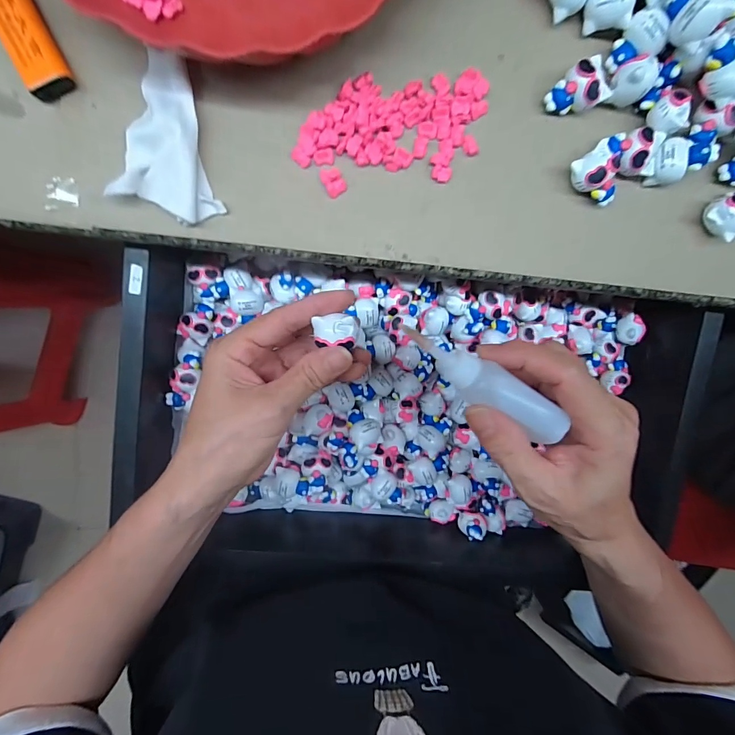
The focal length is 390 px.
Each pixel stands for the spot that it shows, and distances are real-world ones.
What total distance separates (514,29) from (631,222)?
142 millimetres

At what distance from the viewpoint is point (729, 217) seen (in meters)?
0.25

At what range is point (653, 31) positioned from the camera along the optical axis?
226mm

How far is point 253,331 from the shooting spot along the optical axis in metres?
0.22

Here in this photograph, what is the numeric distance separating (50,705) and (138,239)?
0.922 feet

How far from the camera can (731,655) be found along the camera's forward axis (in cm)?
26.6

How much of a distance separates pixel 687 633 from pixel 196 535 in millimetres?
316

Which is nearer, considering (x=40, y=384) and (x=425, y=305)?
(x=425, y=305)

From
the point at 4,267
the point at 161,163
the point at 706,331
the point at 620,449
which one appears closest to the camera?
the point at 620,449

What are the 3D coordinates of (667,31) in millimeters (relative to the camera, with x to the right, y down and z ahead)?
(172, -193, 225)

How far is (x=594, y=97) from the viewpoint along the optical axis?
0.764ft

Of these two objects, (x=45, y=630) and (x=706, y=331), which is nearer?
(x=45, y=630)

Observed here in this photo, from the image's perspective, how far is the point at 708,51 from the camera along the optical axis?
0.23 metres

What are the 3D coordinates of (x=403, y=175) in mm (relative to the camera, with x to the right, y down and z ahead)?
(23, -121, 247)

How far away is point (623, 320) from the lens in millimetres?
364

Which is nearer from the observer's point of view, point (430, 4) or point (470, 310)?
point (430, 4)

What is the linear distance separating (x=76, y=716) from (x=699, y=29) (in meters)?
0.53

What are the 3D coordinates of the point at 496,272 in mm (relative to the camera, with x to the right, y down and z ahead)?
(86, -63, 264)

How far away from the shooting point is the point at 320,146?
0.24 m

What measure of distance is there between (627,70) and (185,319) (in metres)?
0.34

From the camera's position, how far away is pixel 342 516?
0.38 meters

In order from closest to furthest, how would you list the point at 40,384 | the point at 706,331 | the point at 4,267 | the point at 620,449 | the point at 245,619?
the point at 620,449 → the point at 245,619 → the point at 706,331 → the point at 4,267 → the point at 40,384

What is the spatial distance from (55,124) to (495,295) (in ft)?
1.01
